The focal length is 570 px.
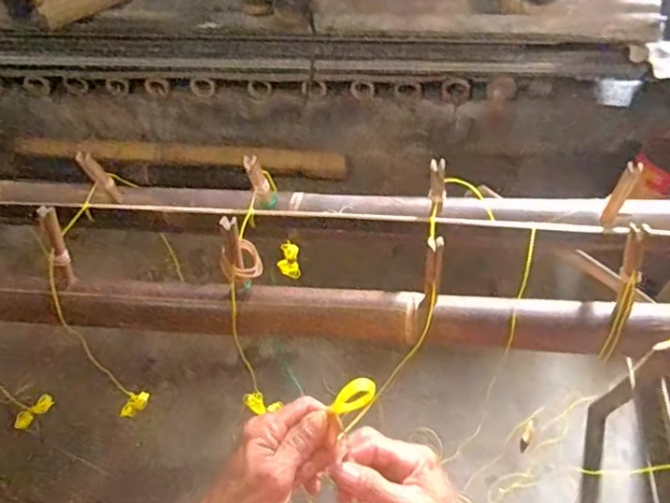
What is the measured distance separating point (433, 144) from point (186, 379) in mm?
976

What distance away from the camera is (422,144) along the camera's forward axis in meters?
1.742

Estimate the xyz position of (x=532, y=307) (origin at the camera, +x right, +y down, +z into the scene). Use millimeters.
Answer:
(186, 53, 539)

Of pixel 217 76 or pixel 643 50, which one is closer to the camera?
pixel 643 50

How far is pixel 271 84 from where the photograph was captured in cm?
167.7

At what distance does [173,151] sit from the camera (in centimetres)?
187.6

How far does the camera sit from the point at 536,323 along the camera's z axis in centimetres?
53.7

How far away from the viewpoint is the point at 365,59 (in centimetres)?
158.9

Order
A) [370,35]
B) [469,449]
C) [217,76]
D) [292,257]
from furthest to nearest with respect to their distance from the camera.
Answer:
[217,76], [370,35], [469,449], [292,257]

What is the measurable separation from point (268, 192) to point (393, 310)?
0.197m

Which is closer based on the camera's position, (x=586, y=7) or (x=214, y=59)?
(x=586, y=7)

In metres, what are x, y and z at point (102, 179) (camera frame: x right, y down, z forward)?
(-0.254, -0.079, 0.634)

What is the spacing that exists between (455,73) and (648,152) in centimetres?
60.6

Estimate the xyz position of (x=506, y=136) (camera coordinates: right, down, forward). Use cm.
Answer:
(50.9, -33.9, 173.2)

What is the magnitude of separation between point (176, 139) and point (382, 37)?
0.749 metres

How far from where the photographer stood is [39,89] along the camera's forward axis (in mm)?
1777

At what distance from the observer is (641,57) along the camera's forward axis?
4.529ft

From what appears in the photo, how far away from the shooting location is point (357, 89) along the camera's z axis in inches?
65.15

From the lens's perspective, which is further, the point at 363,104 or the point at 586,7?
the point at 363,104

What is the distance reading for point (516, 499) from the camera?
122.4 centimetres

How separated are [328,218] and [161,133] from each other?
140.6cm

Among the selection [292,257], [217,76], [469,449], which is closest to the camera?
[292,257]

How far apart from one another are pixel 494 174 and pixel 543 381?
731 millimetres
